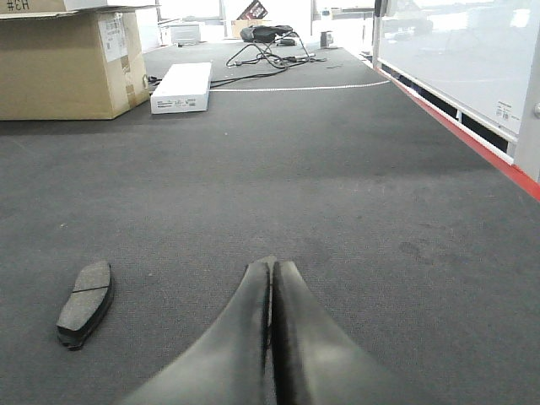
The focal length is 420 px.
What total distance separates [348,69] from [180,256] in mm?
1323

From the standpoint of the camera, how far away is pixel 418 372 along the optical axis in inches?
12.30

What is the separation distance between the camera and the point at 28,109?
105.5cm

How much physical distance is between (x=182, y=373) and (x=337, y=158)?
0.681m

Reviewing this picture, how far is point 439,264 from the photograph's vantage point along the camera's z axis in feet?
1.417

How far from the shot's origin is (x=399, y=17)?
1.461 meters

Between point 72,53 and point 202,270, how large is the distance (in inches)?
30.80

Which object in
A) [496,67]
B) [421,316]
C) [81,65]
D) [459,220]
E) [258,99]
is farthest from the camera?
[258,99]

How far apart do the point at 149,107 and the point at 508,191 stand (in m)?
0.919

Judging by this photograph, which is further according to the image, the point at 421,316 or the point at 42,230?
the point at 42,230

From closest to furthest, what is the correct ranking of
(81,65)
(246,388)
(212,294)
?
(246,388), (212,294), (81,65)

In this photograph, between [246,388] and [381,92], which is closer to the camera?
[246,388]

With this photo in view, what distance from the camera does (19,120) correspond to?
1.082 m

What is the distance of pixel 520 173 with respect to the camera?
636 millimetres

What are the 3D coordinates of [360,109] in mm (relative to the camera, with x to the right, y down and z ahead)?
(228, -199, 1049)

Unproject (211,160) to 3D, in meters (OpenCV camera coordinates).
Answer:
(-0.105, -0.049, 0.748)

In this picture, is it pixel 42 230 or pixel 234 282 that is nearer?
pixel 234 282

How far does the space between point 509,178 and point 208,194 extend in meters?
0.443

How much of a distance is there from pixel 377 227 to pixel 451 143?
1.174ft

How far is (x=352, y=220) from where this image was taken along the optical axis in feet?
1.723

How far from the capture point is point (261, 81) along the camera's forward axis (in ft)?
4.837

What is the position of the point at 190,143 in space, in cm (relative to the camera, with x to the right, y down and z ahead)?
(-16.1, -9.0, 84.7)

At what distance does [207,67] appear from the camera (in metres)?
1.471
